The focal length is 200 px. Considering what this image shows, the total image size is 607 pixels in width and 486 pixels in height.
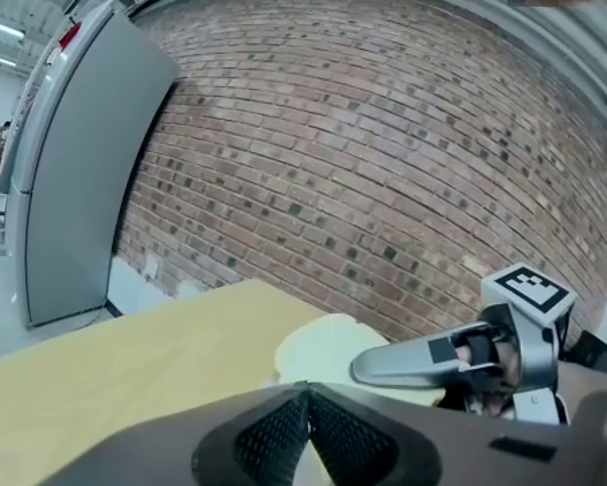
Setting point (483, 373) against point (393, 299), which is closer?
point (483, 373)

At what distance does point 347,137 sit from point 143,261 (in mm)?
1205

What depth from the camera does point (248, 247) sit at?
0.83 meters

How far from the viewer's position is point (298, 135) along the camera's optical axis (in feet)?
2.65

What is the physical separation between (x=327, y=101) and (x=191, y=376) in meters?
0.98

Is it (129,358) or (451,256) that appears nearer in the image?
(129,358)

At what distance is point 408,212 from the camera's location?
2.300 feet

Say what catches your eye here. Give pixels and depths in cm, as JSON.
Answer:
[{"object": "slice", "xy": [330, 341], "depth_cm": 17.1}]

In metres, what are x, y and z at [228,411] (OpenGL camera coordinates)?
(-0.032, -0.068, -0.063)

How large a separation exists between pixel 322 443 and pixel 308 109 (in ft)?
3.25

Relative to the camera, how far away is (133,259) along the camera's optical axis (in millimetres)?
1011

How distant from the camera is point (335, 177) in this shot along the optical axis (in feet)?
2.51

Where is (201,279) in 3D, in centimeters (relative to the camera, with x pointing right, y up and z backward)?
(-47.9, -15.8, -88.3)

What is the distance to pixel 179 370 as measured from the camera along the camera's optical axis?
0.17 meters

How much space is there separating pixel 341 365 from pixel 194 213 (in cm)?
96.5

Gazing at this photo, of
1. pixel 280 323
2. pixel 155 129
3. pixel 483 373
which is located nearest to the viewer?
pixel 483 373

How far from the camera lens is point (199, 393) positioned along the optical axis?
0.15 metres

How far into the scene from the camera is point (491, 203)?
627mm
